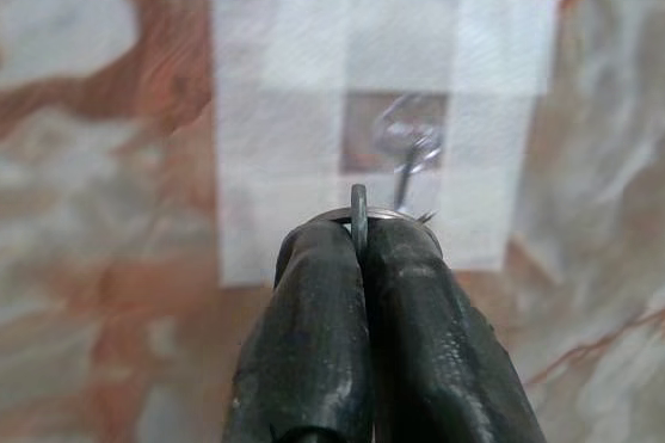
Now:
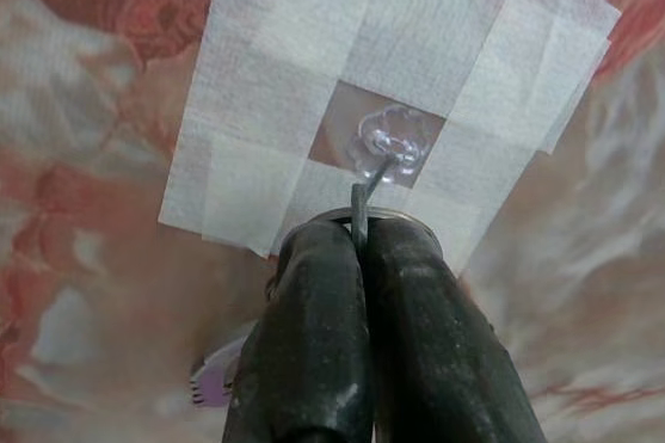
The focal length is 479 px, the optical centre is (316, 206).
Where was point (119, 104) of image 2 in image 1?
[156, 182]
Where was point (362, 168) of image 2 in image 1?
[390, 167]
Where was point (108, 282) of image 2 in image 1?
[190, 365]
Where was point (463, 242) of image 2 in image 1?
[500, 204]
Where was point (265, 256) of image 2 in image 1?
hidden
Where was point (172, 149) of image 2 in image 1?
[215, 209]
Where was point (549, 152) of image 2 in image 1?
[545, 94]
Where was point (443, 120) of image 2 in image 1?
[446, 96]
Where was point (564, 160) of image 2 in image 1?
[561, 96]
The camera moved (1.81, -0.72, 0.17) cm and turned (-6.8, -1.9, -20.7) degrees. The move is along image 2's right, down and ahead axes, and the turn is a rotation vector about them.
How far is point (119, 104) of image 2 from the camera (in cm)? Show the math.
Match in image 1: (156, 182)
Lens distortion: small
Corrected for the turn = (156, 182) rotated by (6.8, 1.9, 20.7) degrees = (199, 73)
Disparity in x = 199 - 119 = 80 px
Pixels from centre = 199 - 316 = -117 px
Depth = (focal length · move right - pixels from centre · move ahead) / disparity = (479 · 1.81 - (-117) · 0.17) / 80 = (866.99 - (-19.89)) / 80 = 886.88 / 80 = 11.1 cm
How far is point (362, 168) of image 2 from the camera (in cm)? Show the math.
Match in image 1: (390, 167)
Lens distortion: small
Corrected for the turn = (390, 167) rotated by (6.8, 1.9, 20.7) degrees = (427, 142)
Disparity in x = 427 - 362 = 65 px
Pixels from centre = 427 - 316 = 111 px
Depth = (focal length · move right - pixels from centre · move ahead) / disparity = (479 · 1.81 - 111 · 0.17) / 65 = (866.99 - 18.87) / 65 = 848.12 / 65 = 13.0 cm
